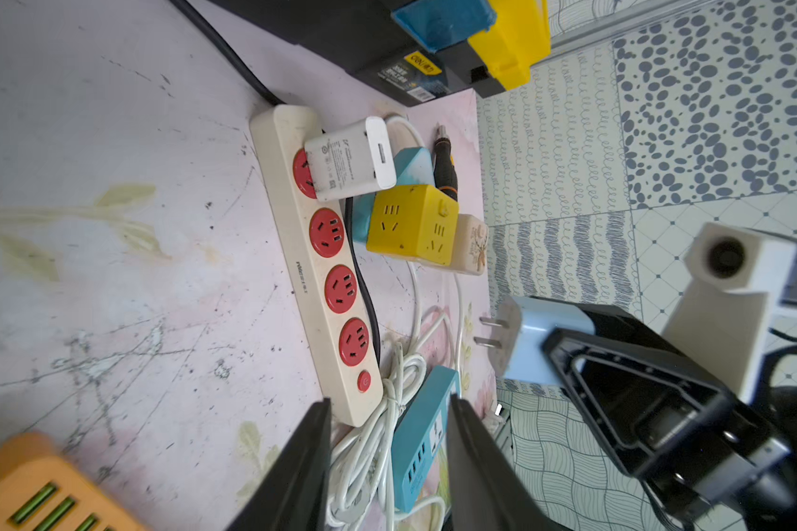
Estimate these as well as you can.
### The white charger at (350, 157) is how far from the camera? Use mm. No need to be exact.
219 mm

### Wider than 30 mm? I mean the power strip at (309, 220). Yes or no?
Yes

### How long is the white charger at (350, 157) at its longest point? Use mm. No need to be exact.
62 mm

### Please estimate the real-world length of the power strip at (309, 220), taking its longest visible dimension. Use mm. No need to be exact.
245 mm

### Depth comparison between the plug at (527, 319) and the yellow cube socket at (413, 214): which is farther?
The yellow cube socket

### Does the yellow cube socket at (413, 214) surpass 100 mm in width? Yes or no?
No

